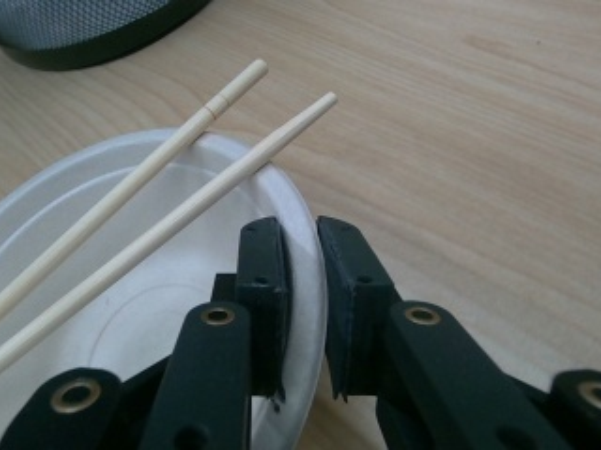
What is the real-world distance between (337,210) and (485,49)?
0.11 meters

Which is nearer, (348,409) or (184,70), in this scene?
(348,409)

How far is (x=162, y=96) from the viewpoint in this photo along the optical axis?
0.722 ft

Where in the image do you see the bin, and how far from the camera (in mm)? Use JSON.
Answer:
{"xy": [81, 29], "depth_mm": 227}

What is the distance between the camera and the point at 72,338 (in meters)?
0.15

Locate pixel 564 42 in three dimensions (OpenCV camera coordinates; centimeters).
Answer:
(11.7, -8.2, 19.3)

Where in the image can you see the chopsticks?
[156, 233]

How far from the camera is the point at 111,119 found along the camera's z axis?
21.7 centimetres

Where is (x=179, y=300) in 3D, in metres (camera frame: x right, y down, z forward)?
(-0.046, 0.029, 0.151)

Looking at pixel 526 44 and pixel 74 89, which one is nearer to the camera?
pixel 526 44

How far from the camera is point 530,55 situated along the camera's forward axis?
191 millimetres

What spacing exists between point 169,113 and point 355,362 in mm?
178

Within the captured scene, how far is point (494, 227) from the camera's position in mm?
151

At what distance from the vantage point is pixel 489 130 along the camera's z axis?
0.17 m

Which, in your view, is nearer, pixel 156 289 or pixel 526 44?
pixel 156 289

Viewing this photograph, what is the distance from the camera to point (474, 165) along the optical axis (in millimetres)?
166

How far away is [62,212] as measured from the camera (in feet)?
0.48

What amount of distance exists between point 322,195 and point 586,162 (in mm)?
97

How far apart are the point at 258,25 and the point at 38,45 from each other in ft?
0.44

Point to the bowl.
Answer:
(98, 310)
